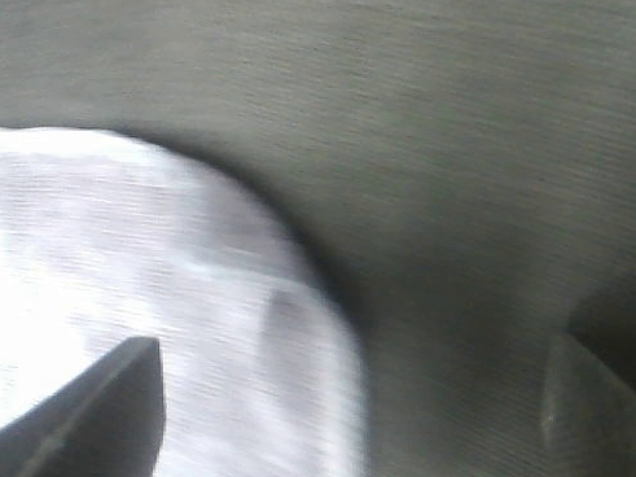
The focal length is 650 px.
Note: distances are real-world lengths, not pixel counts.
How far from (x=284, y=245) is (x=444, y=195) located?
39 millimetres

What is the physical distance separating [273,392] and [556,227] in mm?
75

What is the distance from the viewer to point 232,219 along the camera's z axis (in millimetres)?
154

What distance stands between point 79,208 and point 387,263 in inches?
3.42

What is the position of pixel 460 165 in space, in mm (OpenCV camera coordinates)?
(29, -15, 129)

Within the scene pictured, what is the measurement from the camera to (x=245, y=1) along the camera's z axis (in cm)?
14.7

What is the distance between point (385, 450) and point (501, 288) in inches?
1.78

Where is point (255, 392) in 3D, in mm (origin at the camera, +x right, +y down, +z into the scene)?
(-15, 36, 157)

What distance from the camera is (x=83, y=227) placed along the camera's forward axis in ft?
0.575

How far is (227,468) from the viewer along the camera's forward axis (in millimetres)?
163

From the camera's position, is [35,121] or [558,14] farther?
[35,121]

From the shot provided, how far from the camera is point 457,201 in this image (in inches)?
5.11

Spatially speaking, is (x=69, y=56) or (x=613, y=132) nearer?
(x=613, y=132)

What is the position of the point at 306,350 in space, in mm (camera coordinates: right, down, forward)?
(-3, 25, 149)

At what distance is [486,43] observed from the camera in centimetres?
12.4

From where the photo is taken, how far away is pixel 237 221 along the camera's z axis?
0.153 metres

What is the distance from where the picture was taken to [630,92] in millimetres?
114

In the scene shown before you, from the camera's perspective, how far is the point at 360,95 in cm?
13.7

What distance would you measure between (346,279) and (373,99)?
0.040 meters

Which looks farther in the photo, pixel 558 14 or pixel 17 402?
pixel 17 402

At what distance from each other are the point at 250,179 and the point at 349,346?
1.76 inches
